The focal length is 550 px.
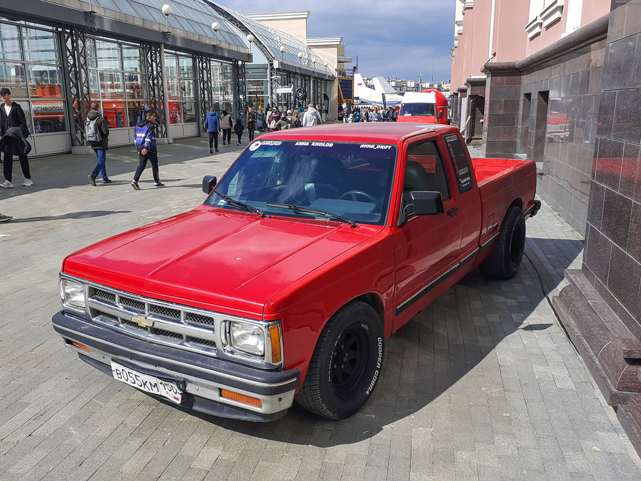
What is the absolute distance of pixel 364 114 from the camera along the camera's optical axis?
180ft

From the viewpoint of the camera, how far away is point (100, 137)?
12452mm

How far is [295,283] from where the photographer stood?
290 centimetres

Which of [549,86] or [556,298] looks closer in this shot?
[556,298]

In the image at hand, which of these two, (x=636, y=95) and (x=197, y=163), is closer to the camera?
(x=636, y=95)

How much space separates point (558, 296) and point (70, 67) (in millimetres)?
19275

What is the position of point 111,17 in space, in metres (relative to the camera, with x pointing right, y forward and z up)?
(-7.57, 19.82, 8.07)

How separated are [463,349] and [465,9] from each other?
33032mm

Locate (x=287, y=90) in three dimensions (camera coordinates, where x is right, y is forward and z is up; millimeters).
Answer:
(-1761, 29499, 8029)

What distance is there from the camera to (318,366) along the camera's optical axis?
3.08 meters

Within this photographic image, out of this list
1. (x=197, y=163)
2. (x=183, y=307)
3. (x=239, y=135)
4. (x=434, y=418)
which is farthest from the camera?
(x=239, y=135)

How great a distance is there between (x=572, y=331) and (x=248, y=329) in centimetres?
292

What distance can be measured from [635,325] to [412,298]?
4.77 ft

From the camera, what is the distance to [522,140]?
582 inches

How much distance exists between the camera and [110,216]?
959 centimetres

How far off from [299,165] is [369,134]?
1.97ft

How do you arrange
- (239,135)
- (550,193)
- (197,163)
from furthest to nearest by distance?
(239,135), (197,163), (550,193)

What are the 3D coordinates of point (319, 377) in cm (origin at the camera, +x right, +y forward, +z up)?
(0, 310, -77)

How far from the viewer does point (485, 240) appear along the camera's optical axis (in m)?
5.43

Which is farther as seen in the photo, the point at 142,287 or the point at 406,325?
the point at 406,325

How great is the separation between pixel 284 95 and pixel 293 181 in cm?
3795

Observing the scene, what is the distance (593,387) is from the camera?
3.93m

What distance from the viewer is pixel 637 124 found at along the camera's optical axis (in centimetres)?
377
